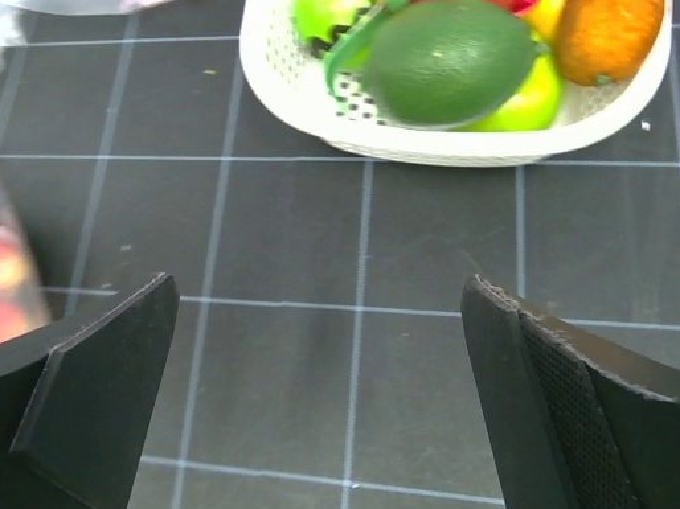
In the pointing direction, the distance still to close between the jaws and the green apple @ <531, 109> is 159 millimeters.
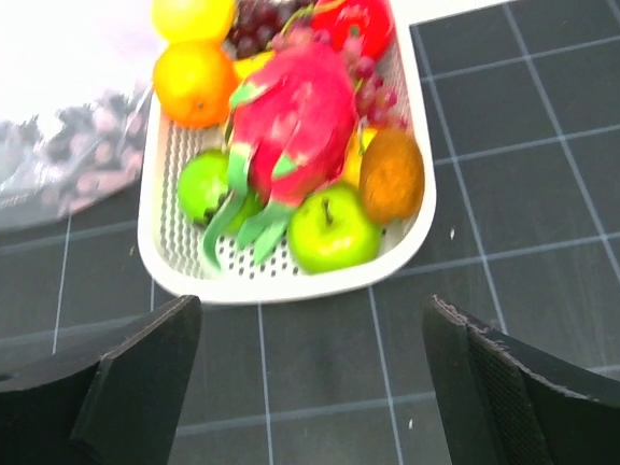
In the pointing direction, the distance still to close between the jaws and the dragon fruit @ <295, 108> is 179 millimeters.
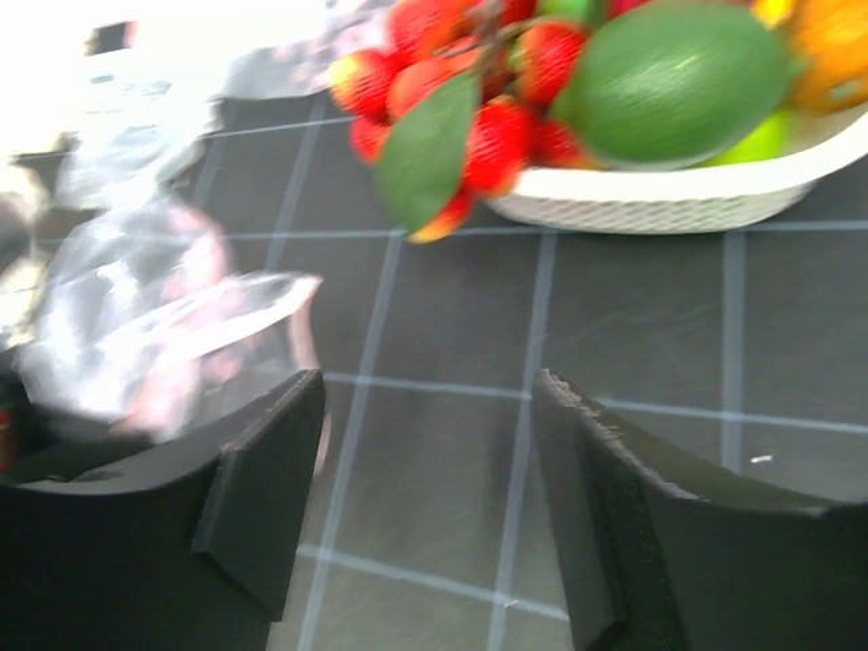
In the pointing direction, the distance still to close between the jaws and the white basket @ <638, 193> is 111 millimeters.
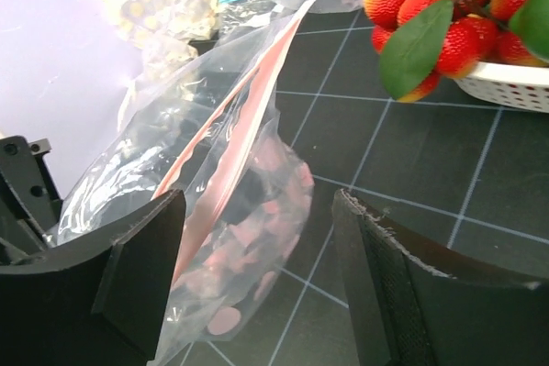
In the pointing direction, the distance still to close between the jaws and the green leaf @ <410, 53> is 139 millimeters.
